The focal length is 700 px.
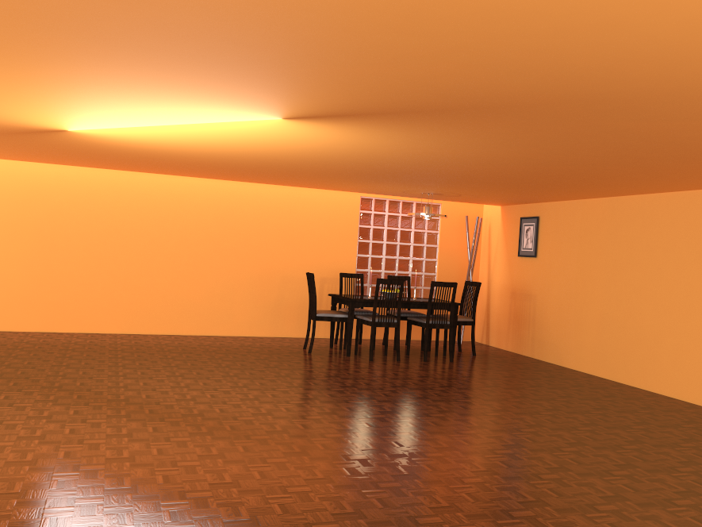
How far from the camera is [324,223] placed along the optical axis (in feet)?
27.2

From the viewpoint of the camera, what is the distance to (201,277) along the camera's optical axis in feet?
25.8

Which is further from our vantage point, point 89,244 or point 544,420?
point 89,244

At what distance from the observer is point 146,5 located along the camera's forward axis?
2077 mm

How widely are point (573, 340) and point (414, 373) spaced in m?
1.91

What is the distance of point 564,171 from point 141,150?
320cm

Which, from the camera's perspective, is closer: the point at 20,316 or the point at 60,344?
the point at 60,344

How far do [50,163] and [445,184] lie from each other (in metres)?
3.83

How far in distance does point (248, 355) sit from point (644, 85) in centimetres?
477

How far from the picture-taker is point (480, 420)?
4.55m

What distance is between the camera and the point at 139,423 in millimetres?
3945

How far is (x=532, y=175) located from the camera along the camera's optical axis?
5.45 m

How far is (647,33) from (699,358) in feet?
14.0

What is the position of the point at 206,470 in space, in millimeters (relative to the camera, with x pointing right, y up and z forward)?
(-655, -938, 3202)

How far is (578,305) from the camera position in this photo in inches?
277

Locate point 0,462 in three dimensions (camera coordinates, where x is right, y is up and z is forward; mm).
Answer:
(-1556, -882, 3137)

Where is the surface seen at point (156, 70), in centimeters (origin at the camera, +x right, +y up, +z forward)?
(-79, 78, 285)

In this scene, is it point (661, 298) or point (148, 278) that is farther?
point (148, 278)

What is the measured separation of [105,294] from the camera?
754cm

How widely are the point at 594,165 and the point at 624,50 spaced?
262cm

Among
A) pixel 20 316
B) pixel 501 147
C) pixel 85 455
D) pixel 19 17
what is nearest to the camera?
pixel 19 17

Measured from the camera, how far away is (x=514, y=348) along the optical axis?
811 centimetres

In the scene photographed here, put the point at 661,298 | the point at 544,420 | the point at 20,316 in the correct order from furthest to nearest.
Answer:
the point at 20,316, the point at 661,298, the point at 544,420
